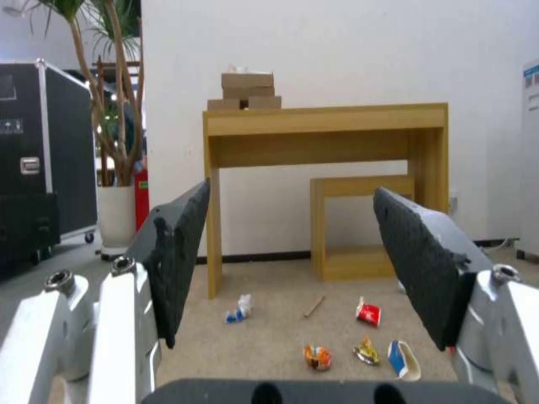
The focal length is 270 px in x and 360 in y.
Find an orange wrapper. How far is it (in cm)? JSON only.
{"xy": [317, 357], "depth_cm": 89.7}
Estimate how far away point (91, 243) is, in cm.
289.4
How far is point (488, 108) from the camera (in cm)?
212.7
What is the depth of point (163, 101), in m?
2.01
